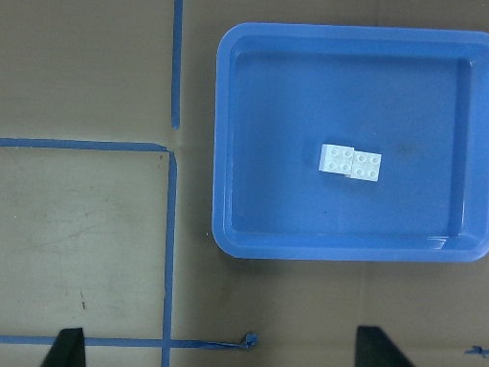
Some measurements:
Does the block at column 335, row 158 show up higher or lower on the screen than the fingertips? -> Higher.
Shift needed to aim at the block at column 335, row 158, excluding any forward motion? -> Right: 15.7 cm, up: 3.3 cm.
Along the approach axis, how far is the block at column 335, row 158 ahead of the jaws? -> 36.5 cm.
